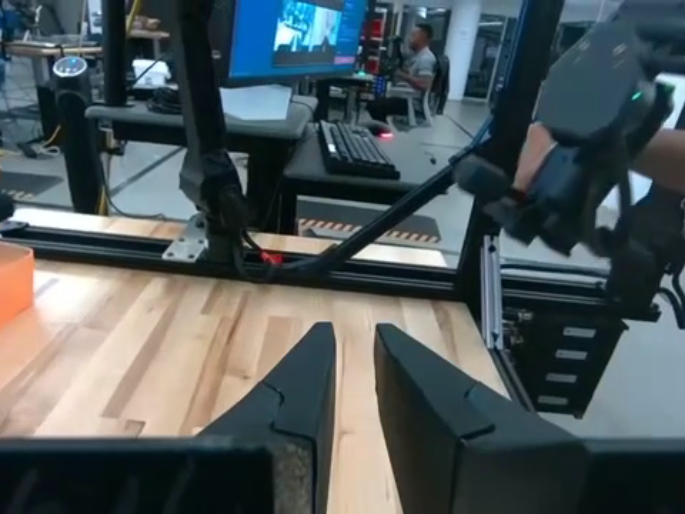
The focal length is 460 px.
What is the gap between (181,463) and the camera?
1.33 inches

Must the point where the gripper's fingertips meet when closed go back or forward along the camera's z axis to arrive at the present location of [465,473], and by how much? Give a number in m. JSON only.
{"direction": "back", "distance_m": 0.051}

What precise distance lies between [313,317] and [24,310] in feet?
1.152

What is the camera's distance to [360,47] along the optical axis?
1380 millimetres

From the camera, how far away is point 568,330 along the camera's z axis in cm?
69.2

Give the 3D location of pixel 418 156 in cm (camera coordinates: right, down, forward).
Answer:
(19.3, -25.8, 120.2)

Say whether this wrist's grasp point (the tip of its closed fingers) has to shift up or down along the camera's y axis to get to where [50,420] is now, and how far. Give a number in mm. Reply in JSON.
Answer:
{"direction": "down", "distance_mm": 126}

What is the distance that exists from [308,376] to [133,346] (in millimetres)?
486

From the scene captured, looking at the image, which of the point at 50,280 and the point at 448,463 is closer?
the point at 448,463

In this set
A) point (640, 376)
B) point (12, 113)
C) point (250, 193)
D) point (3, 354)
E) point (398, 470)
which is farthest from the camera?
point (12, 113)

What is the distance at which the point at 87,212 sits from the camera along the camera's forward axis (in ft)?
6.123

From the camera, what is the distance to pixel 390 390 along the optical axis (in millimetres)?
90

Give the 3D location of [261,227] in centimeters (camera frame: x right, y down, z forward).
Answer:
(-18.7, -6.7, 105.5)

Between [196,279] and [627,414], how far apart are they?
186.5 cm

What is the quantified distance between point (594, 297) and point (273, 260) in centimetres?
47.7

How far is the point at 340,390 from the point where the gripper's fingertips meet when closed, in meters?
0.389

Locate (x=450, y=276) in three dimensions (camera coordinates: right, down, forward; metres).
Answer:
(0.160, 0.029, 0.707)

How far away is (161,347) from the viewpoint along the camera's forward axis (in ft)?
1.647

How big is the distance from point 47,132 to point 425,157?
4.024 metres

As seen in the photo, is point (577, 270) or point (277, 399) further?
point (577, 270)

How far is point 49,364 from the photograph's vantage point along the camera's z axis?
45.4 centimetres

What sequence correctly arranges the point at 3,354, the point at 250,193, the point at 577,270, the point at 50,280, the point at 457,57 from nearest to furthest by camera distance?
the point at 3,354, the point at 50,280, the point at 577,270, the point at 250,193, the point at 457,57

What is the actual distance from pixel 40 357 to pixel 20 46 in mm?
4622

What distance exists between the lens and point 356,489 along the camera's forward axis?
0.375 m

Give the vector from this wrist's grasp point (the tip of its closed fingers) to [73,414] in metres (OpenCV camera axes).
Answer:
(-0.247, 0.123, 0.290)

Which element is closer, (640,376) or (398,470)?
(398,470)

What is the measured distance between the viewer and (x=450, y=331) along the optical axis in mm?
609
